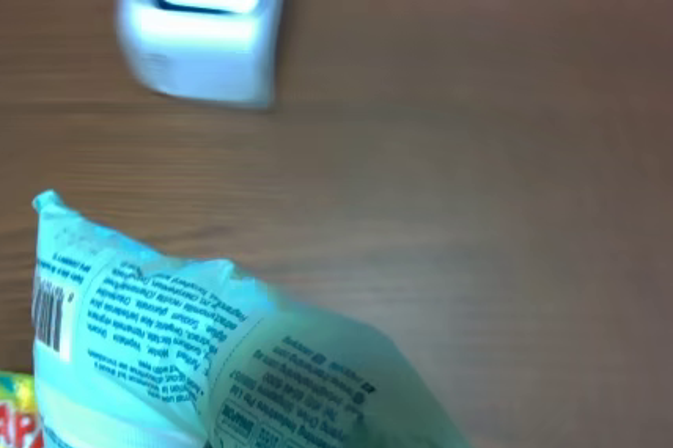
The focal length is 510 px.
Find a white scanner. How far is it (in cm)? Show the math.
Position in the image: (198, 44)
Opposite edges: (126, 54), (274, 54)
Size in pixels = 274 - 126 = 148 px
Physical size ≈ 9.9 cm
Distance from the camera = focal length * physical size / size in pixels = 510 * 9.9 / 148 = 34.1 cm
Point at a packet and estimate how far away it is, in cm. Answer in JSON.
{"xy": [304, 401], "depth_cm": 7.6}
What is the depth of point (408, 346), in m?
0.311
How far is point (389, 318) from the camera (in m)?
0.316
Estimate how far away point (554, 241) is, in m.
0.313
